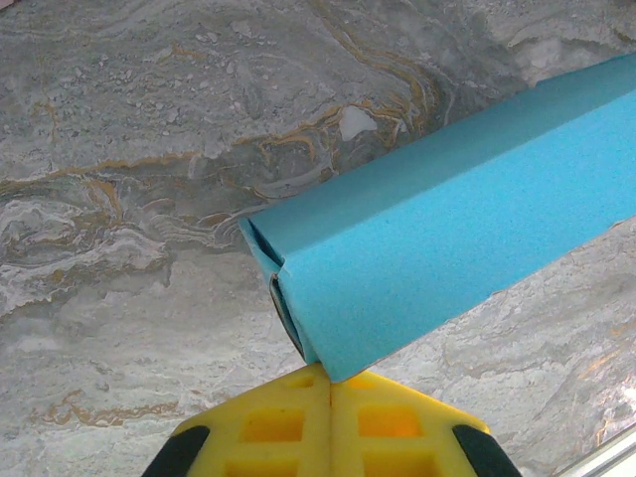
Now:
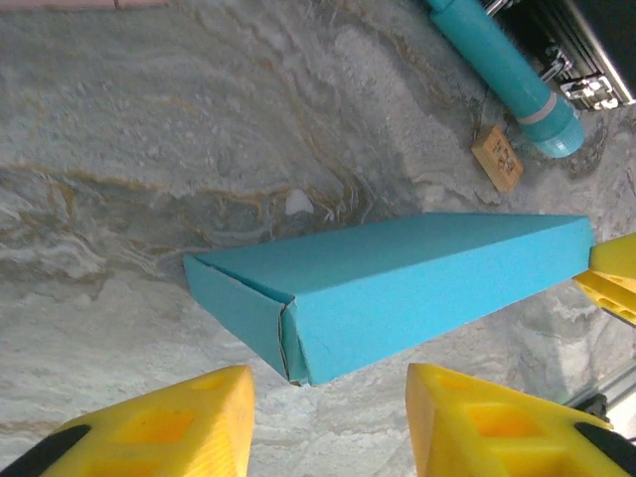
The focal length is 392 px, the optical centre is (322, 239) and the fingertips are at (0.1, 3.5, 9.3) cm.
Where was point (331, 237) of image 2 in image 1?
[387, 159]
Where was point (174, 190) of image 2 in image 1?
[208, 151]
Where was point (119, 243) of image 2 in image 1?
[171, 224]
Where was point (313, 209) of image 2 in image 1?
[376, 124]
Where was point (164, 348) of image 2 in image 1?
[251, 319]
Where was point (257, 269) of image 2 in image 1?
[281, 226]
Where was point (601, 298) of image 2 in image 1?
out of view
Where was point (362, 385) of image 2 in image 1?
[495, 318]
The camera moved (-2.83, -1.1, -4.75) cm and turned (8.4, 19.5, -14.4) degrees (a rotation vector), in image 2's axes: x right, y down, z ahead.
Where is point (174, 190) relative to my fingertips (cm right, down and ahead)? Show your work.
Match in image 1: (208, 151)
Lens distortion: small
Corrected for the turn = (208, 151) rotated by (-8.4, -19.5, 14.4) degrees = (72, 153)
Shift in x = 72 − 174 = -102 px
Pixels from centre = 72 − 322 = -250 px
Depth = (focal length × move right − pixels from centre × move ahead) / shift = (392 × (-2.83) − (-250) × (-4.75)) / (-102) = (-1109.36 − 1187.5) / (-102) = -2296.86 / (-102) = 22.5 cm
Right of the camera = (x − centre x) × depth / focal length = (174 − 322) × 22.5 / 392 = -8.5 cm
Down from the camera = (y − centre y) × depth / focal length = (190 − 239) × 22.5 / 392 = -2.8 cm
From the fingertips = (right, down, depth) − fingertips = (-8.5, -2.8, 22.5) − (0.1, 3.5, 9.3) = (-8.6, -6.3, 13.2) cm
Between the fingers? no
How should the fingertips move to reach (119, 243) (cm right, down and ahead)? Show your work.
Match in image 1: (171, 224)
Lens distortion: small
Corrected for the turn = (171, 224) rotated by (-8.4, -19.5, 14.4) degrees = (-8, 220)
Shift in x = -8 − 119 = -127 px
Pixels from centre = -8 − 322 = -330 px
Depth = (focal length × move right − pixels from centre × move ahead) / shift = (392 × (-2.83) − (-330) × (-4.75)) / (-127) = (-1109.36 − 1567.5) / (-127) = -2676.86 / (-127) = 21.1 cm
Right of the camera ≈ -11.1 cm
Down from the camera ≈ 0.3 cm
From the fingertips = (right, down, depth) − fingertips = (-11.1, 0.3, 21.1) − (0.1, 3.5, 9.3) = (-11.2, -3.2, 11.8) cm
Between the fingers? no
